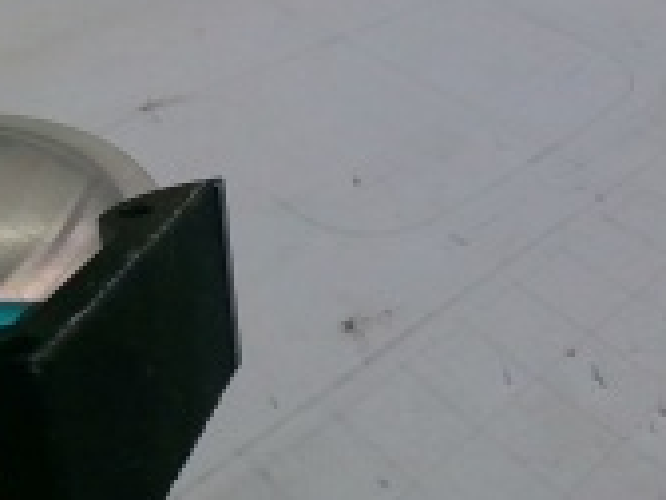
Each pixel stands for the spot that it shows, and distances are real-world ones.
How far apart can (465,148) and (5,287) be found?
13.4 centimetres

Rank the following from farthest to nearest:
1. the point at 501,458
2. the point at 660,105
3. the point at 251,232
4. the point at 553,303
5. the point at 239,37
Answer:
the point at 239,37, the point at 660,105, the point at 251,232, the point at 553,303, the point at 501,458

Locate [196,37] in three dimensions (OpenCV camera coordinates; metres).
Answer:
(-0.050, -0.080, 0.331)

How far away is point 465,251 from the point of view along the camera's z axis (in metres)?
0.23

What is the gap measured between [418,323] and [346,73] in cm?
12.8

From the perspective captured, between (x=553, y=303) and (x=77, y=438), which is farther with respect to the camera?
(x=553, y=303)

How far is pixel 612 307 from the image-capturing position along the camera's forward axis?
21.1 centimetres

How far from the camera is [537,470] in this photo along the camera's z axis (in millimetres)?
176

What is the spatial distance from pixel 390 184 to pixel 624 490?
116mm

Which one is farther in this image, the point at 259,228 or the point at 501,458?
the point at 259,228

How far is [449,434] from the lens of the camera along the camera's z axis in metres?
0.18

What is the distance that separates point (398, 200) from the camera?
248 mm

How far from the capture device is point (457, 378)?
0.20 metres

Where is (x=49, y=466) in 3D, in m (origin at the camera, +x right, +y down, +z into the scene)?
(-0.021, 0.016, 0.070)

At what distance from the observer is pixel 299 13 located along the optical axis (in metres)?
0.35

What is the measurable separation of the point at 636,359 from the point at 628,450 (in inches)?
1.08

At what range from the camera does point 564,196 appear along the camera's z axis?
0.811ft

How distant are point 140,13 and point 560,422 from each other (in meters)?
0.24

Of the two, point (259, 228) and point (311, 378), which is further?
point (259, 228)

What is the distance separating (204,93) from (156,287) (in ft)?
0.73

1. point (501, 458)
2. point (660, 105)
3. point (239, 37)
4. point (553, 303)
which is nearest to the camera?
point (501, 458)

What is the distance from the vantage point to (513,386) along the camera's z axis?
0.632 feet

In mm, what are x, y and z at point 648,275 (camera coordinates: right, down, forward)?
(83, 7, 219)
